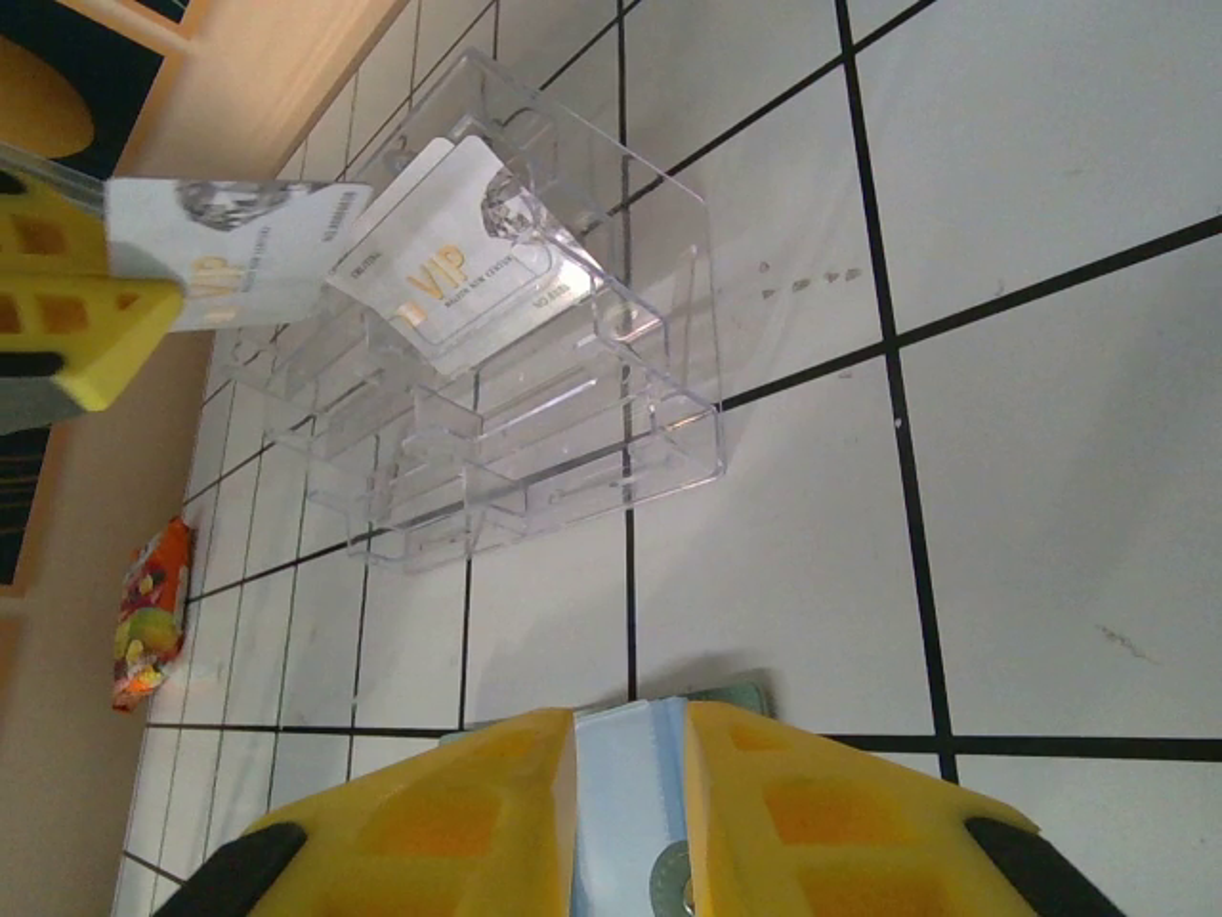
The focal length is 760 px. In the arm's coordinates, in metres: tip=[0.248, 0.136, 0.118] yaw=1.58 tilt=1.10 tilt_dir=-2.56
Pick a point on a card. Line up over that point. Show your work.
Card: at (239, 247)
Where the gripper would land: (991, 750)
Offset right in the picture ≈ -0.100 m
Offset up in the picture ≈ 0.117 m
Picture right, in the arm's axes = (cos(yaw), sin(yaw)) = (cos(1.58), sin(1.58)) = (-0.009, 1.000)
Picture up, in the arm's axes = (-sin(yaw), cos(yaw)) = (-1.000, -0.009)
Move = offset right · picture right + offset up · picture up = -0.100 · (-0.009, 1.000) + 0.117 · (-1.000, -0.009) = (-0.116, -0.101) m
New position = tip + move = (0.248, 0.136) + (-0.116, -0.101) = (0.132, 0.035) m
Length of the move = √((-0.116)² + (-0.101)²) = 0.154 m
Already lined up (within 0.02 m)? 0.154 ≥ 0.02, so no
